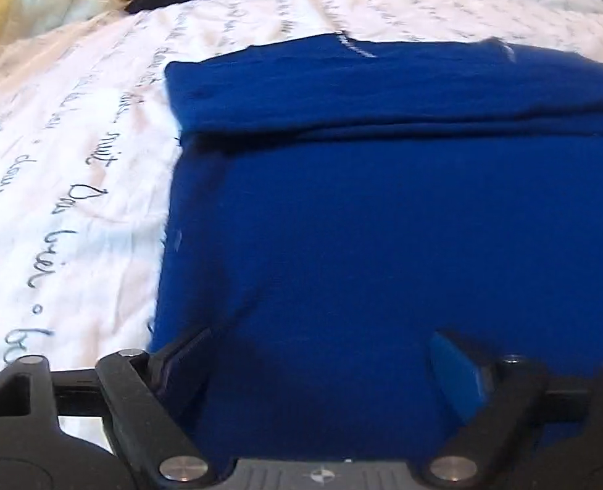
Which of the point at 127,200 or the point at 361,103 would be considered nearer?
the point at 127,200

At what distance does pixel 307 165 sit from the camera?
0.822 ft

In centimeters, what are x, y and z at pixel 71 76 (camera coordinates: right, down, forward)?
(-23.4, -16.7, 40.1)

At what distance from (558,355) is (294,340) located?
102 millimetres

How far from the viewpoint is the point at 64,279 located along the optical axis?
0.639 ft

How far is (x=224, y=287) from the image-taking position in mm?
186

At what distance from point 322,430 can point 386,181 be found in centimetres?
14.1

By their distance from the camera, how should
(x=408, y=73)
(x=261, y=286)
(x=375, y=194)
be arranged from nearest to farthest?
(x=261, y=286) < (x=375, y=194) < (x=408, y=73)

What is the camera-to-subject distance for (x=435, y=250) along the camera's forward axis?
0.654 feet

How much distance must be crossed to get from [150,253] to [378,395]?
0.122m

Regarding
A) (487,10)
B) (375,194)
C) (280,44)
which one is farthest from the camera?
(487,10)

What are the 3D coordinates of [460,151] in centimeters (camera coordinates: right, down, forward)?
(9.6, -5.6, 26.3)

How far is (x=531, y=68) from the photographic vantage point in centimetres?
37.3

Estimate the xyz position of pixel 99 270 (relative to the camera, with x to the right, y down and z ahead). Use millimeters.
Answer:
(-94, 12, 199)

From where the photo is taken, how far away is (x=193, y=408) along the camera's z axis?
14.6cm

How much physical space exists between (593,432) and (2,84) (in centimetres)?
52.3

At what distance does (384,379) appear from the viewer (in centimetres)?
15.3

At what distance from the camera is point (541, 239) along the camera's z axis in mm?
202

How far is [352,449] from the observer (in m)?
0.135

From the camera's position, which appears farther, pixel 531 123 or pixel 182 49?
pixel 182 49

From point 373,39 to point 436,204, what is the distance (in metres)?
0.299

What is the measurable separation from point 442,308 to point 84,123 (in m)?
0.288

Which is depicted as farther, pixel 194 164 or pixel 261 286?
pixel 194 164
